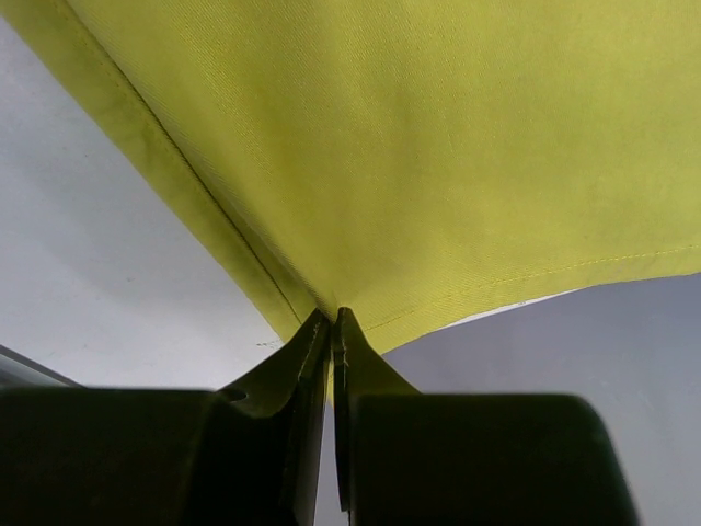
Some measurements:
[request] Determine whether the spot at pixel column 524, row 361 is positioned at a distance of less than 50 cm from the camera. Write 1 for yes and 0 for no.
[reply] 1
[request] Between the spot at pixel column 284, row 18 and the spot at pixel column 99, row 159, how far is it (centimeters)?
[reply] 5.7
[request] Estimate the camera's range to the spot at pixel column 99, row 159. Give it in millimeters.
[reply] 105
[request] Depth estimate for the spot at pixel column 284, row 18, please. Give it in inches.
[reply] 3.4
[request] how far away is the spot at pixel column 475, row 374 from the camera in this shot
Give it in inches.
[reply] 9.2
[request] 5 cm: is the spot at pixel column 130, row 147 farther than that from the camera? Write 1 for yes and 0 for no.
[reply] 1
